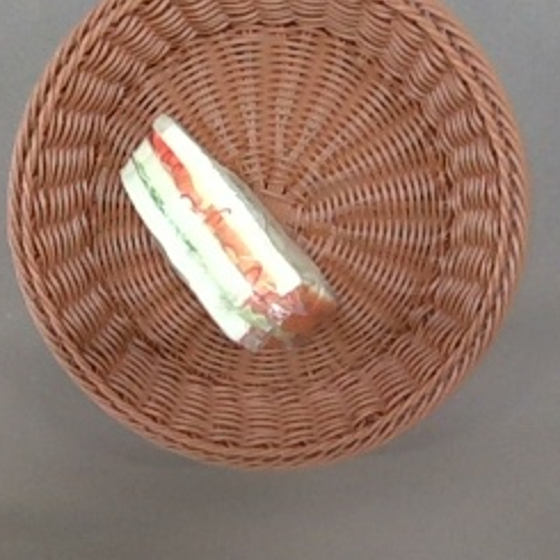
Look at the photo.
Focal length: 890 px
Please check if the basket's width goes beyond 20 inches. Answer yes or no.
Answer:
no
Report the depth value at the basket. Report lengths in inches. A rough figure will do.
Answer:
about 20 inches
